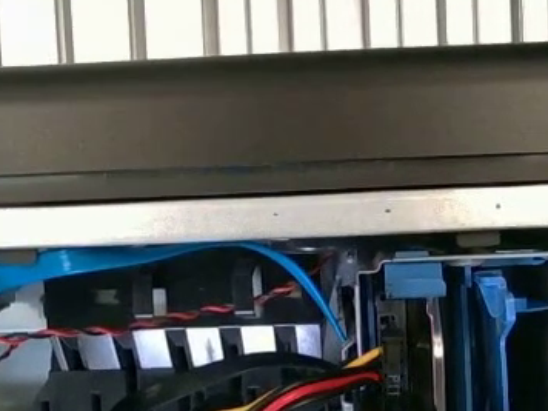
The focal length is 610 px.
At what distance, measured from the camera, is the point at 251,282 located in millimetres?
220

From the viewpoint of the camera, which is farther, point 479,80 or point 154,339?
point 154,339

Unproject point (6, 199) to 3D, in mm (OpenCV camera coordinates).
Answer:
(-68, -1, 165)

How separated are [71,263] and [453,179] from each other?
0.342 ft

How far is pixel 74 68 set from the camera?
0.168 meters

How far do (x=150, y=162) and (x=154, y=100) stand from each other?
0.62 inches

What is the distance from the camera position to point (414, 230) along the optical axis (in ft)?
0.493

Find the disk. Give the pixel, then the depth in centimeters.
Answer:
(410, 354), 16.9 centimeters

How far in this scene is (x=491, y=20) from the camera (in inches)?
12.70

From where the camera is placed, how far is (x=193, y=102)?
158 mm

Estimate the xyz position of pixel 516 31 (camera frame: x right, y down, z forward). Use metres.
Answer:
(0.131, -0.094, 0.321)

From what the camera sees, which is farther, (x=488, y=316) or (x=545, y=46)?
(x=488, y=316)

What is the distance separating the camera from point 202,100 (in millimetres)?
158

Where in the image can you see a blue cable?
[145, 256]

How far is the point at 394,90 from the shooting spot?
0.152 m

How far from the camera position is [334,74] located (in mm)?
155

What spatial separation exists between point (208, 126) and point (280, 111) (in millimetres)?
19

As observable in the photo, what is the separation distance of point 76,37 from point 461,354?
26.9 centimetres

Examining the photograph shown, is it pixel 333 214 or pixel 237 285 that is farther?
pixel 237 285
